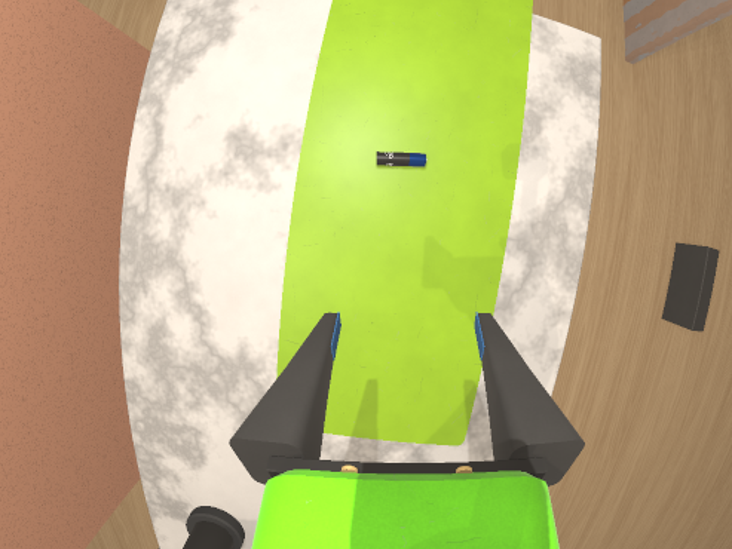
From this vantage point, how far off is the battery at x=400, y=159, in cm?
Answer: Somewhere near 37.2 centimeters.
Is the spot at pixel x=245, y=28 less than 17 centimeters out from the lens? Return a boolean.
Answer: False
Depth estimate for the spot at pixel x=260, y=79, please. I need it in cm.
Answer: I'd say 37.7 centimeters.
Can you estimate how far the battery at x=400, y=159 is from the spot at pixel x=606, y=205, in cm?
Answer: 129.4 centimeters
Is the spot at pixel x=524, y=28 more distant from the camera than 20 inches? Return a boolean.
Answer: False
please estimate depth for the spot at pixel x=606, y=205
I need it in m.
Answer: I'd say 1.284 meters.
